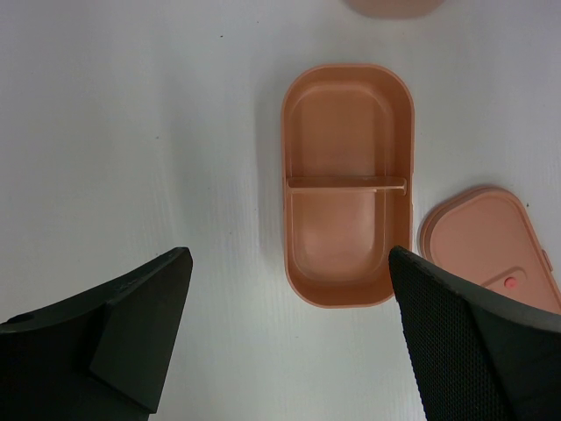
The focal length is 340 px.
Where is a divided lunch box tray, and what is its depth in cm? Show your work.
Location: (347, 113)
Edge pixels: (347, 65), (347, 306)
Size in the image = 306 − 65 = 241 px
Real size ≈ 19.2 cm
Depth = focal length × real size / size in the image = 340 × 19.2 / 241 = 27.1 cm
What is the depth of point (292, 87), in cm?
26.5
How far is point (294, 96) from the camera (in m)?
0.28
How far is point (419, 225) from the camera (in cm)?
31.3
